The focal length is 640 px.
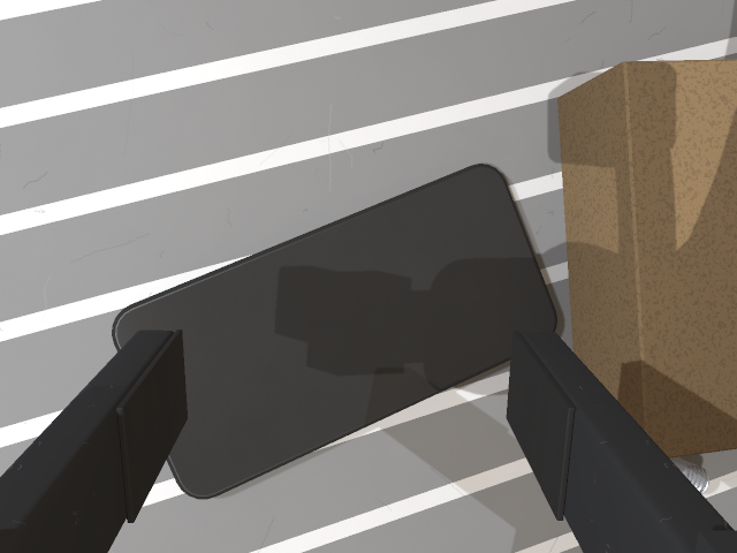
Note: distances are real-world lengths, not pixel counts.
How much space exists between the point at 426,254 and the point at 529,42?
9.4 cm

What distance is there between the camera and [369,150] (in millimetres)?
241

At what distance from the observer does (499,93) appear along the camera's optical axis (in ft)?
0.818

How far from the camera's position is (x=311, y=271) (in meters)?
0.230

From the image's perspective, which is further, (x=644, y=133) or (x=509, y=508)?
(x=509, y=508)

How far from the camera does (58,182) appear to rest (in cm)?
22.2

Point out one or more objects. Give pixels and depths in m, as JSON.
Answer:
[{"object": "phone", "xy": [344, 326], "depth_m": 0.232}]

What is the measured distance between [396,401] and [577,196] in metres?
0.103

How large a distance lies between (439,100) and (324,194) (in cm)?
5.7

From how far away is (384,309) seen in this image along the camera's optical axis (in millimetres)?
235

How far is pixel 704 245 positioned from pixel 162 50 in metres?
0.198

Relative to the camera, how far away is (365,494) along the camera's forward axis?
0.798 ft

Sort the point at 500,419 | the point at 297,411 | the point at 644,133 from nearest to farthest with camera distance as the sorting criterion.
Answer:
the point at 644,133 → the point at 297,411 → the point at 500,419

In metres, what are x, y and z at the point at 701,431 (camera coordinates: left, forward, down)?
(-0.111, 0.214, 0.052)

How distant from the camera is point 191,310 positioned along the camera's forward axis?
22.3cm

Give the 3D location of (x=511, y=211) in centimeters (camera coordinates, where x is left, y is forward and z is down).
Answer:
(-5.4, 24.2, -2.5)

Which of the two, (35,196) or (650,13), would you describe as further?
(650,13)

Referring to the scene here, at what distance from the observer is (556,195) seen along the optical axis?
25.4cm
